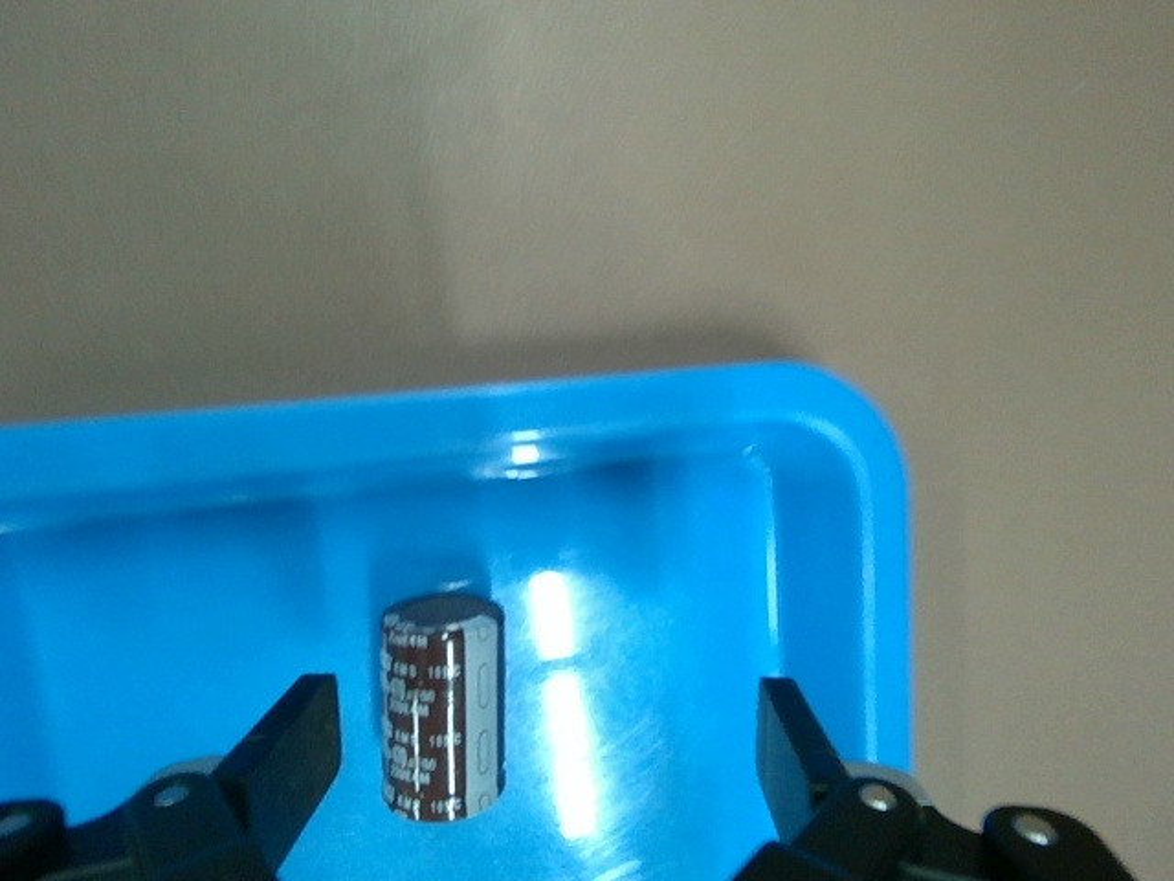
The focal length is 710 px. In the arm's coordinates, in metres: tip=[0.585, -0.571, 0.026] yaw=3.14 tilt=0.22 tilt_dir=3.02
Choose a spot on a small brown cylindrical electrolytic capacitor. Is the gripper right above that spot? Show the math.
Small brown cylindrical electrolytic capacitor: at (443, 705)
Spot straight below the gripper: (530, 664)
Gap right in the image ≈ -0.024 m
Gap up in the image ≈ 0.006 m (measured in the arm's xy plane; from this camera angle, the point appears below the landing spot)
Image right, in the arm's axes = (cos(yaw), sin(yaw)) = (cos(3.14), sin(3.14)) = (-1.000, 0.002)
Image up, in the arm's axes = (-sin(yaw), cos(yaw)) = (-0.002, -1.000)
Move = gap right × image right + gap up × image up = -0.024 × (-1.000, 0.002) + 0.006 × (-0.002, -1.000) = (0.024, -0.006) m
Target = tip + move = (0.585, -0.571) + (0.024, -0.006) = (0.609, -0.577) m
Distance to move = √(0.024² + (-0.006)²) = 0.025 m
Lined up (within 0.02 m)? 0.025 ≥ 0.02, so no
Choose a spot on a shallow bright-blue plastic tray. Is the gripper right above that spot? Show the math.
Shallow bright-blue plastic tray: at (844, 443)
Spot straight below the gripper: (530, 664)
Gap right in the image ≈ 0.075 m
Gap up in the image ≈ 0.060 m
Image right, in the arm's axes = (cos(yaw), sin(yaw)) = (cos(3.14), sin(3.14)) = (-1.000, 0.002)
Image up, in the arm's axes = (-sin(yaw), cos(yaw)) = (-0.002, -1.000)
Move = gap right × image right + gap up × image up = 0.075 × (-1.000, 0.002) + 0.060 × (-0.002, -1.000) = (-0.075, -0.060) m
Target = tip + move = (0.585, -0.571) + (-0.075, -0.060) = (0.510, -0.631) m
Distance to move = √((-0.075)² + (-0.060)²) = 0.096 m
Lined up (within 0.02 m)? 0.096 ≥ 0.02, so no
